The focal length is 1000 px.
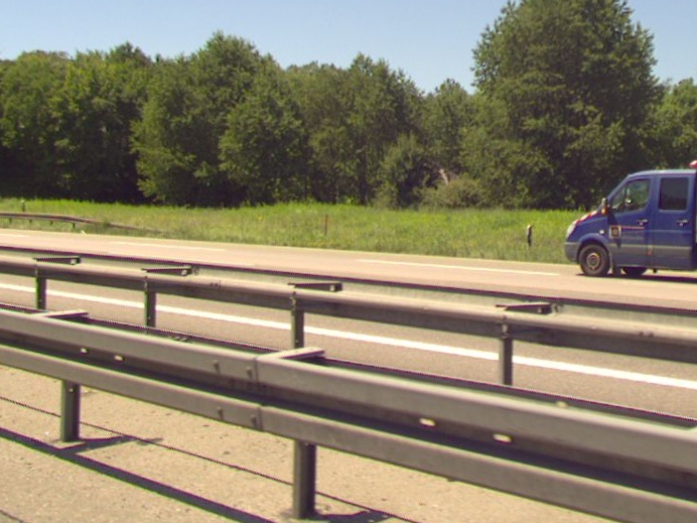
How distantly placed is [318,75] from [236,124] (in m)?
9.85

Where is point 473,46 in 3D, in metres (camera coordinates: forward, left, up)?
(58.41, -7.50, 12.34)

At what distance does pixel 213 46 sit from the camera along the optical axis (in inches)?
2997

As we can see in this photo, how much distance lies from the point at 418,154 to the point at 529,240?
106 feet

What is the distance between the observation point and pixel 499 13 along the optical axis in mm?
57787

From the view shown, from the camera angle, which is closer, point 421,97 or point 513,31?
point 513,31

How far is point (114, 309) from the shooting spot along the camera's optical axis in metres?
12.9

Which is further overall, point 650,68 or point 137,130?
point 137,130

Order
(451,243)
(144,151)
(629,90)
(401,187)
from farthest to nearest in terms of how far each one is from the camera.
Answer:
(144,151) → (401,187) → (629,90) → (451,243)

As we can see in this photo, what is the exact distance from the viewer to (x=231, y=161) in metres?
73.2

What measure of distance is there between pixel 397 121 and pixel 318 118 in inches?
243

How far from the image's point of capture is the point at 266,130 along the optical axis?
7180 centimetres

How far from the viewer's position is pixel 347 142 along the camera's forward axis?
7659 centimetres

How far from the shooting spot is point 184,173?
80.3 meters

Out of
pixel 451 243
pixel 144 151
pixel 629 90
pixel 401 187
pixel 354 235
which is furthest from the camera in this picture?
pixel 144 151

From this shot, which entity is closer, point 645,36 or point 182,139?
point 645,36

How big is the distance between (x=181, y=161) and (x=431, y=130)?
61.8 ft

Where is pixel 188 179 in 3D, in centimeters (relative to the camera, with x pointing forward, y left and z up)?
(7741, 1204, 608)

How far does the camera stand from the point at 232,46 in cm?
7609

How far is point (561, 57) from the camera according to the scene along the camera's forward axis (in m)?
53.9

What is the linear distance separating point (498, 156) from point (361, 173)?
2127 cm

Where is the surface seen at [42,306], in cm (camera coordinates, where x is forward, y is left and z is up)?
(1313, 383, -53)

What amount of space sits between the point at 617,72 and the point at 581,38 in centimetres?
297
